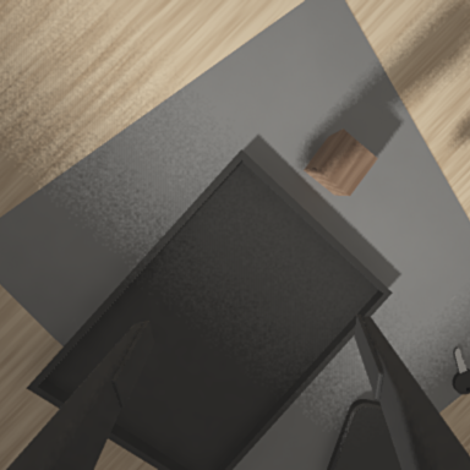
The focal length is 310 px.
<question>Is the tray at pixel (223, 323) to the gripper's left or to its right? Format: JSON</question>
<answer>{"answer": "left"}</answer>
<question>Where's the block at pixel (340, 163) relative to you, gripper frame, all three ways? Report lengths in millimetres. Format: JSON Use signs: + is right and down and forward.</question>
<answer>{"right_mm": 47, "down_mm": -49, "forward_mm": 83}</answer>
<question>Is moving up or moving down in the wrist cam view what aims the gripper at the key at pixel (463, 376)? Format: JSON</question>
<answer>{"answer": "down"}</answer>
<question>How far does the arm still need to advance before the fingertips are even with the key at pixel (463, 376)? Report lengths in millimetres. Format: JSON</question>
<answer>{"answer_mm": 77}</answer>
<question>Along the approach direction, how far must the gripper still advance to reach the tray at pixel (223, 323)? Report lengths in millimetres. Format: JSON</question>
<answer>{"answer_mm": 68}</answer>
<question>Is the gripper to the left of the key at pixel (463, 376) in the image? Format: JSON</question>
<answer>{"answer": true}</answer>
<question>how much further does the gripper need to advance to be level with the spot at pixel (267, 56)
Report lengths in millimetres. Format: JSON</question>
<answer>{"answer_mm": 122}</answer>
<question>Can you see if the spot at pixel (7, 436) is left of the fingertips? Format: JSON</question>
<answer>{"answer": true}</answer>
